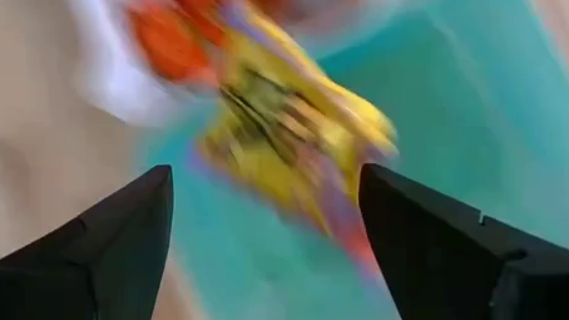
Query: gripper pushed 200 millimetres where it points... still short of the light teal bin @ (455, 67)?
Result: No
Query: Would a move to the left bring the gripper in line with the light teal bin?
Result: No
